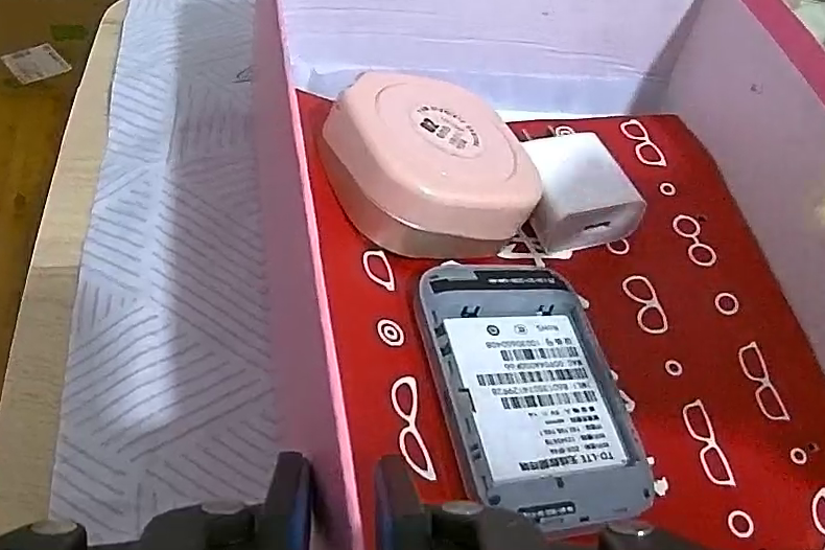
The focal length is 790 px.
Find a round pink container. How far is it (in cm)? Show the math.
Position in the image: (426, 170)
Endpoints: (354, 82), (495, 252)
Size in the image = sqrt((495 - 354)**2 + (252 - 82)**2) = 221 px
Real size ~ 8.1 cm
Distance from the camera = focal length * real size / size in the image = 790 * 8.1 / 221 = 29.0 cm
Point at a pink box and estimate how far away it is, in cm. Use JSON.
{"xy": [555, 9], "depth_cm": 31.7}
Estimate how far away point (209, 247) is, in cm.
29.6
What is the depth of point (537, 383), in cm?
24.4
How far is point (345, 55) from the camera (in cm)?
32.4
